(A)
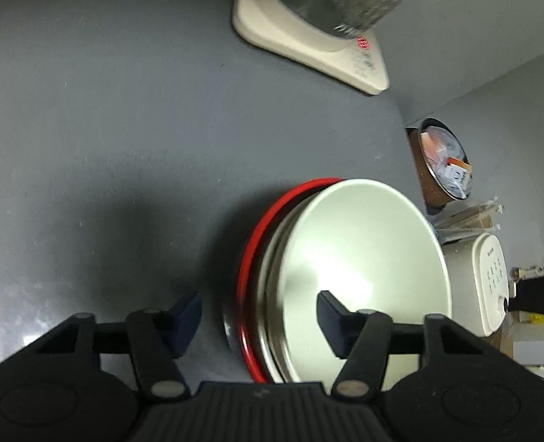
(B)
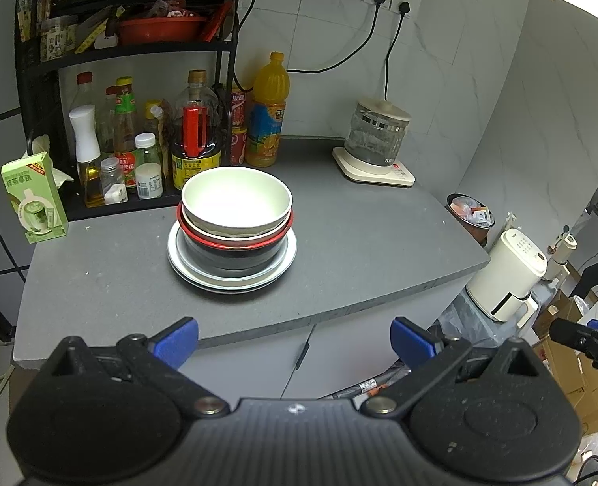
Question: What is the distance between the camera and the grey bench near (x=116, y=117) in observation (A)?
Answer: 0.218 meters.

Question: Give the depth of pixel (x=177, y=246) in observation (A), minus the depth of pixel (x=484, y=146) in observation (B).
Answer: -0.859 meters.

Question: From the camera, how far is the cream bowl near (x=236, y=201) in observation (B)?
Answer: 0.439 meters.

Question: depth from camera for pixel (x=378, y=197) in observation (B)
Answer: 0.708 meters.

